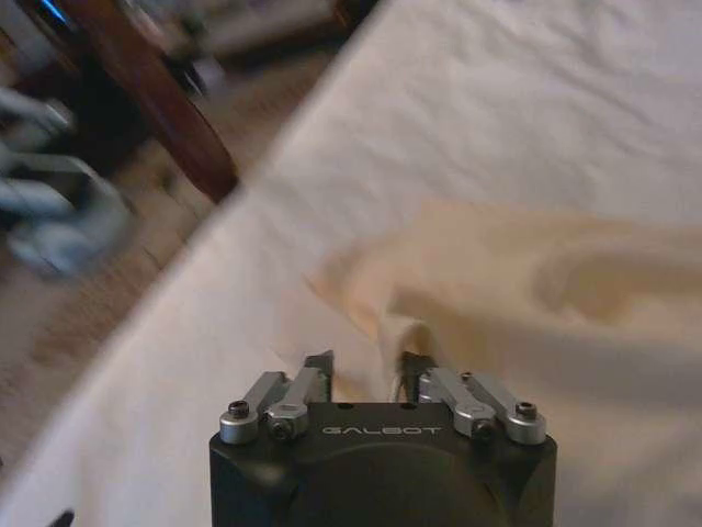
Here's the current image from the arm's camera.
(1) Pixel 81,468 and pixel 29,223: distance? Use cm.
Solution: 212.6 centimetres
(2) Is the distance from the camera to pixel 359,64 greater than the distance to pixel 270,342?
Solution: yes
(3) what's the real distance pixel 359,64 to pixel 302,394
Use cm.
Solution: 80.8 centimetres
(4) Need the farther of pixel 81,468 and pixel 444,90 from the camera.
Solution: pixel 444,90
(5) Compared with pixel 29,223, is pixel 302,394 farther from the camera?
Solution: no
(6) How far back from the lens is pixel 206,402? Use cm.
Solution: 39.9 centimetres
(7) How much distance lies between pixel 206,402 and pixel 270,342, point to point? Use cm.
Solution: 8.0 centimetres
